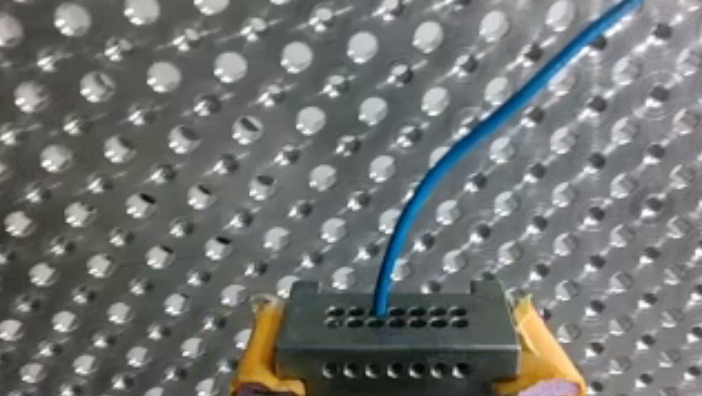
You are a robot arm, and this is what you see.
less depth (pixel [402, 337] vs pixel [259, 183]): Pixel [402, 337].
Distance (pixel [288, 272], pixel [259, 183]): 3.5 cm.
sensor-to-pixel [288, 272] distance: 23.7 cm.
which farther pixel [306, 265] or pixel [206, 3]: Pixel [306, 265].
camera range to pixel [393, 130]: 21.5 cm.
